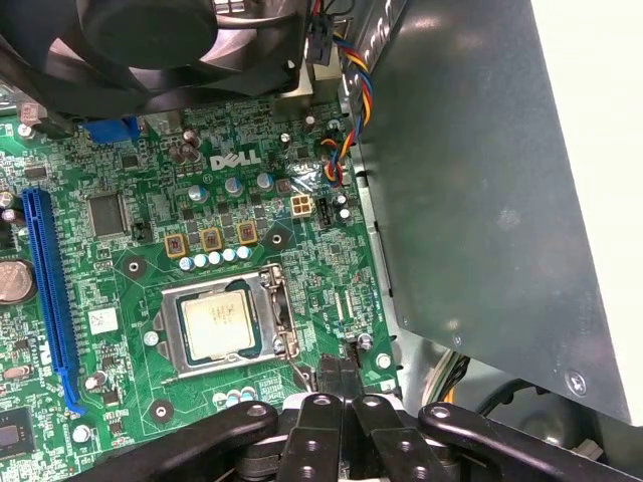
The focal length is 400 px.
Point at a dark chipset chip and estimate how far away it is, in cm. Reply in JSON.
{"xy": [16, 436], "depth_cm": 19.3}
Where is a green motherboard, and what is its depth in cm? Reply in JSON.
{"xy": [133, 223], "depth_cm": 20.6}
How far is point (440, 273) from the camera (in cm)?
15.9
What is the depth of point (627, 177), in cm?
8.3
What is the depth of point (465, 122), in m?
0.119
